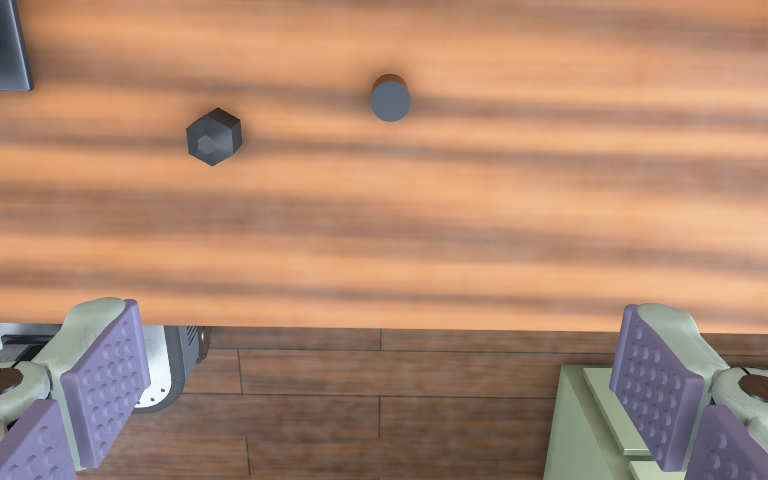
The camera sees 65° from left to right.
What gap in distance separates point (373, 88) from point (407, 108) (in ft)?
0.081

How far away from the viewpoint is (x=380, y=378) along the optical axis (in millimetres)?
1448

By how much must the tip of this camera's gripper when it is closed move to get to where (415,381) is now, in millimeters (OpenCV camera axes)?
(76, 316, 1314)

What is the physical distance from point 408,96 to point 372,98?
0.070 feet

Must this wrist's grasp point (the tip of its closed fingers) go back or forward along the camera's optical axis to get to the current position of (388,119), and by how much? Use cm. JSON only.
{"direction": "forward", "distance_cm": 22.7}

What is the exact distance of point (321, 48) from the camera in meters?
0.377

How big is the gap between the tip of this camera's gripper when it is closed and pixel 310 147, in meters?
0.282

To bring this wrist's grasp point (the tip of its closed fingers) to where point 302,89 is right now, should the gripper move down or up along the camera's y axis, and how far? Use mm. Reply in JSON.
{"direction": "up", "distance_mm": 119}

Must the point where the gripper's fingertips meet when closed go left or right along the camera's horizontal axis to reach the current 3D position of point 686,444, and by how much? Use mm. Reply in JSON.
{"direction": "right", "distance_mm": 57}

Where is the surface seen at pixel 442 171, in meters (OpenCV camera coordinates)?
(0.039, -0.046, 0.409)

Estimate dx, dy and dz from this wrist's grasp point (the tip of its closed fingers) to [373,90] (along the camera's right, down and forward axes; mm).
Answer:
(-6, -112, 221)

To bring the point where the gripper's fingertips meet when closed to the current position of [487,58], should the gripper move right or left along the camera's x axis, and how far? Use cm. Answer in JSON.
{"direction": "right", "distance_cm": 6.5}

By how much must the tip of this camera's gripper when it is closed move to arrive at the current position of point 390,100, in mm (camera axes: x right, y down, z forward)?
(4, -106, 222)

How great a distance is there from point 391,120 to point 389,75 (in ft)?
0.106

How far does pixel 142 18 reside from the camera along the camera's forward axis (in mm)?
370

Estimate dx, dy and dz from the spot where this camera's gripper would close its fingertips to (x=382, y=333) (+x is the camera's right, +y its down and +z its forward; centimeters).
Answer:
(-0.3, 19.2, 126.0)

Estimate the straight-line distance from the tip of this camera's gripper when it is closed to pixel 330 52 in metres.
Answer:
0.280

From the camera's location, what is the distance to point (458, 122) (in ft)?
1.299

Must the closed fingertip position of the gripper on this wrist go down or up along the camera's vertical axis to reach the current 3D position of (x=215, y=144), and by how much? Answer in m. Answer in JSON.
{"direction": "up", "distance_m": 0.081}

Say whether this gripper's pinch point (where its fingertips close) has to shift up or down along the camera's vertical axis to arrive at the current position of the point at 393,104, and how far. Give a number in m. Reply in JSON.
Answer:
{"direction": "up", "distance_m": 0.104}
